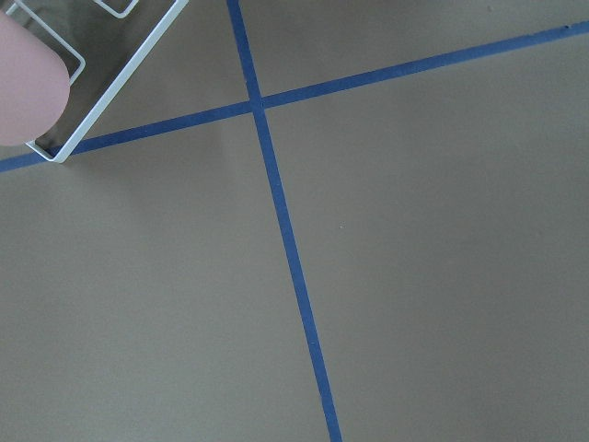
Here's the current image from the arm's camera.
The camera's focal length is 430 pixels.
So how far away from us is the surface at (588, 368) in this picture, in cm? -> 36.5 centimetres, roughly.
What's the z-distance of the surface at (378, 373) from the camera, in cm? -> I'd say 36.5 centimetres.
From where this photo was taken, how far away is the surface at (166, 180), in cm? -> Maybe 35.6 centimetres.
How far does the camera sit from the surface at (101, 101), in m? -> 0.341 metres from the camera.
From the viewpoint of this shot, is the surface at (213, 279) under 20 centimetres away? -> no
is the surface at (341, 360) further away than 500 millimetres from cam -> no
